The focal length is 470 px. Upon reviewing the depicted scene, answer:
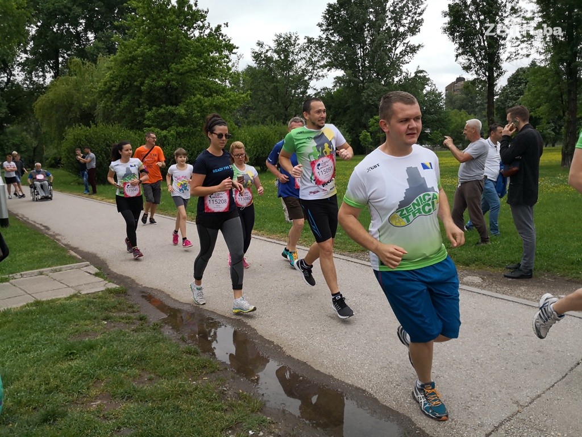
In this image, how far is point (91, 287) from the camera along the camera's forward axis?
6398 millimetres

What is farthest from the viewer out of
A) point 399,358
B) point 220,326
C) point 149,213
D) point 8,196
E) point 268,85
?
point 268,85

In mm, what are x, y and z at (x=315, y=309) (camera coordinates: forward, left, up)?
(5281, -272, -1027)

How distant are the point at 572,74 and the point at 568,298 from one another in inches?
1015

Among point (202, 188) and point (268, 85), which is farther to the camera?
point (268, 85)

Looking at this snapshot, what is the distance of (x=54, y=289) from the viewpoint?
6309 millimetres

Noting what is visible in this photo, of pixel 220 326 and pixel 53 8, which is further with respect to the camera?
pixel 53 8

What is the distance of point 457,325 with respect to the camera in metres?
3.06

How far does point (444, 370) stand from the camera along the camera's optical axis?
373cm

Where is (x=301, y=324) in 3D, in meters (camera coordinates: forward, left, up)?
(4.89, -0.11, -1.10)

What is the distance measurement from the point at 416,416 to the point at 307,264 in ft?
9.78

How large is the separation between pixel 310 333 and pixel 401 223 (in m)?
2.01

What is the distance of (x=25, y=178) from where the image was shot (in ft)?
114

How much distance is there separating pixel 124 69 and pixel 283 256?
24156mm

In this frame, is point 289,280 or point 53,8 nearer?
point 289,280

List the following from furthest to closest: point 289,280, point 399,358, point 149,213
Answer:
1. point 149,213
2. point 289,280
3. point 399,358

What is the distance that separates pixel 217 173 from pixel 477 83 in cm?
2892

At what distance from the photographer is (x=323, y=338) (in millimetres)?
4484

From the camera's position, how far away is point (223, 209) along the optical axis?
521 centimetres

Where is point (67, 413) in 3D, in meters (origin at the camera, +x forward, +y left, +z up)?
(3.20, 1.53, -1.33)

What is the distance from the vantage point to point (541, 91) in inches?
1140

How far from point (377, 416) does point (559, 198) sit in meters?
12.4

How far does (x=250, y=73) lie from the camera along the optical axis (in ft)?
214
